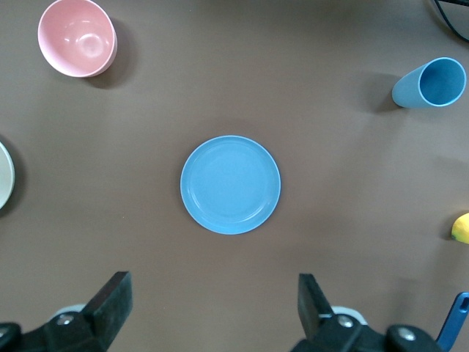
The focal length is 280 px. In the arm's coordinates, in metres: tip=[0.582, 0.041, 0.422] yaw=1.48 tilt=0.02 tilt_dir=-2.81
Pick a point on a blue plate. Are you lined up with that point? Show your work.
Blue plate: pixel (230, 184)
Where the gripper would land: (230, 186)
Offset right in the picture ≈ -0.001 m
Offset up in the picture ≈ 0.005 m
Picture right, in the arm's axes = (cos(yaw), sin(yaw)) = (cos(1.48), sin(1.48)) = (0.091, 0.996)
Picture up, in the arm's axes = (-sin(yaw), cos(yaw)) = (-0.996, 0.091)
Move = offset right × picture right + offset up × picture up = -0.001 × (0.091, 0.996) + 0.005 × (-0.996, 0.091) = (-0.005, -0.001) m
Goal = tip + move = (0.582, 0.041) + (-0.005, -0.001) = (0.577, 0.040) m
Distance to move = √((-0.005)² + (-0.001)²) = 0.005 m
Lined up (within 0.02 m)? 0.005 < 0.02, so yes
